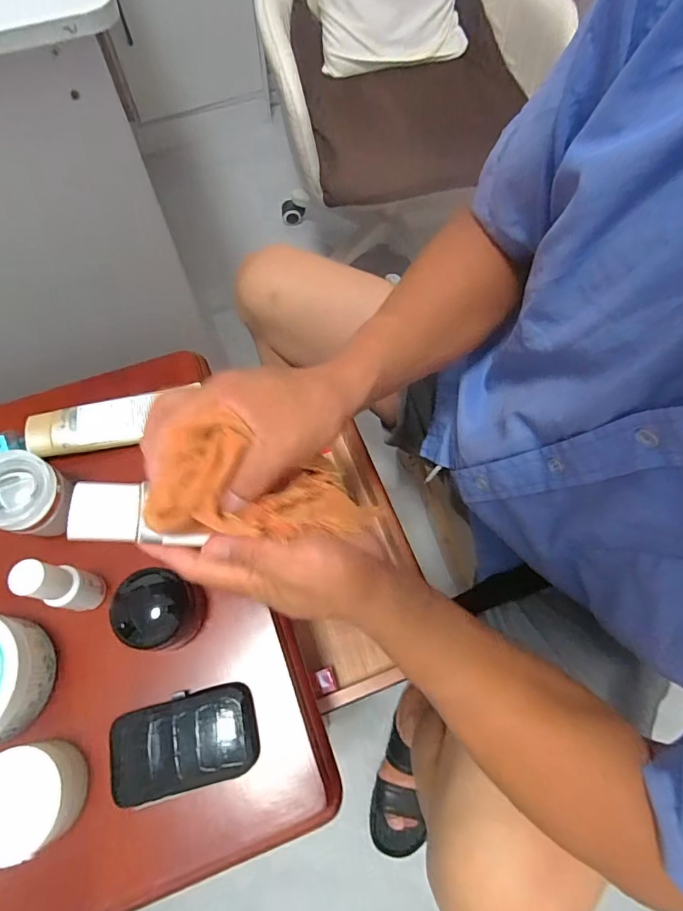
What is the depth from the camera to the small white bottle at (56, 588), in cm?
36.3
